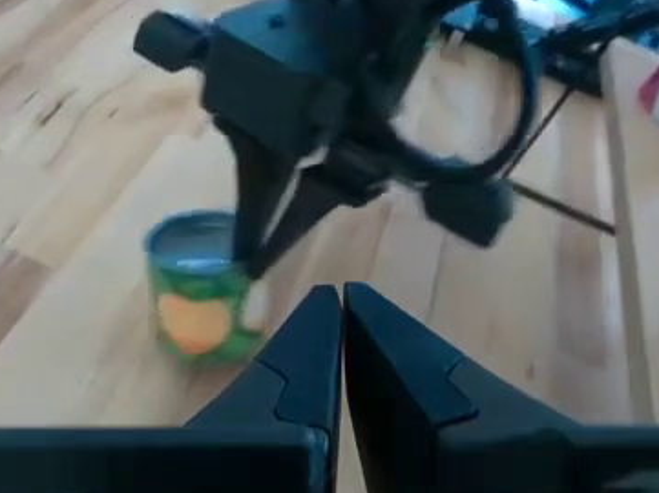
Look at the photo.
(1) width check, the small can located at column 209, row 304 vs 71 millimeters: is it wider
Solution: Nope
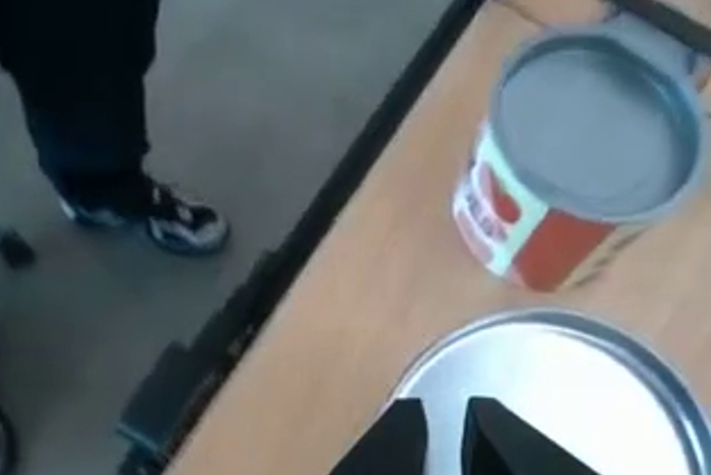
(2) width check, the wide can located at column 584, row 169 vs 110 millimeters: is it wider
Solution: Nope
